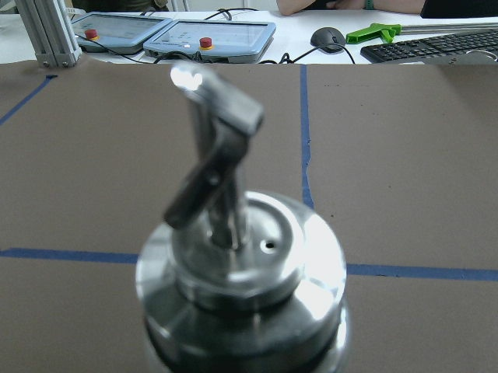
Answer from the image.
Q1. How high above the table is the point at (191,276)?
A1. 12.4 centimeters

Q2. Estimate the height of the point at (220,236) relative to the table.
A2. 13.2 centimeters

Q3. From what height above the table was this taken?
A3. 23.8 centimeters

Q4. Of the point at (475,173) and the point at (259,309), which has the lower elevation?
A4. The point at (475,173)

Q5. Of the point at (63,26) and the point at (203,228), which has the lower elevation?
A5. The point at (63,26)

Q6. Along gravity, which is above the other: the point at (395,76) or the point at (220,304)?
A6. The point at (220,304)

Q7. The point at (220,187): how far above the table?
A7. 15.6 centimeters

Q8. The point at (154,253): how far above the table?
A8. 11.6 centimeters

